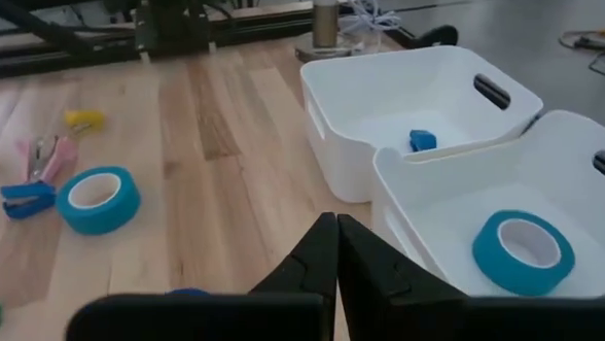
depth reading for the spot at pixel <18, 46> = 0.547 m
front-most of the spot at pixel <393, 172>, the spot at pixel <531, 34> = the spot at pixel <393, 172>
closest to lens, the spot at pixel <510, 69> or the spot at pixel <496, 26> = the spot at pixel <510, 69>
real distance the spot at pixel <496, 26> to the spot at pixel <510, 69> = 0.915 m
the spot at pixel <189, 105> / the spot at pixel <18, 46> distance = 0.350 m
